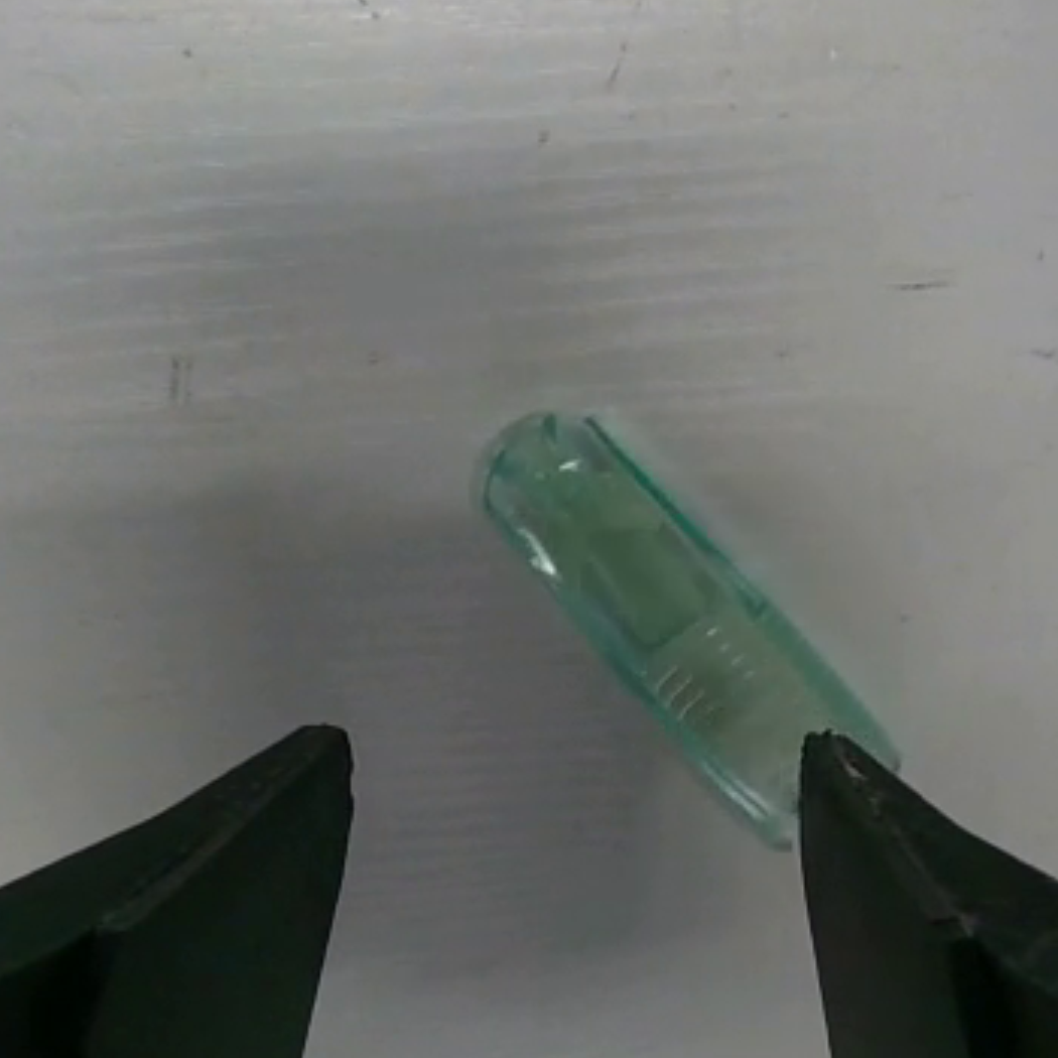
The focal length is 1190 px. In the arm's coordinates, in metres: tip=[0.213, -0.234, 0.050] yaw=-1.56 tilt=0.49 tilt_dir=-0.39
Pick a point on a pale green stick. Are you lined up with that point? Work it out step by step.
Pale green stick: at (684, 630)
Going straight down, the gripper lands at: (529, 629)
Offset right in the picture ~ 0.021 m
Offset up in the picture ~ 0.003 m
Picture right, in the arm's axes = (cos(yaw), sin(yaw)) = (cos(-1.56), sin(-1.56)) = (0.011, -1.000)
Picture up, in the arm's axes = (-sin(yaw), cos(yaw)) = (1.000, 0.011)
Move = offset right * picture right + offset up * picture up = 0.021 * (0.011, -1.000) + 0.003 * (1.000, 0.011) = (0.003, -0.021) m
Goal = tip + move = (0.213, -0.234) + (0.003, -0.021) = (0.216, -0.255) m
Distance to move = sqrt(0.003**2 + (-0.021)**2) = 0.021 m
Lined up (within 0.02 m)? 0.021 >= 0.02, so no
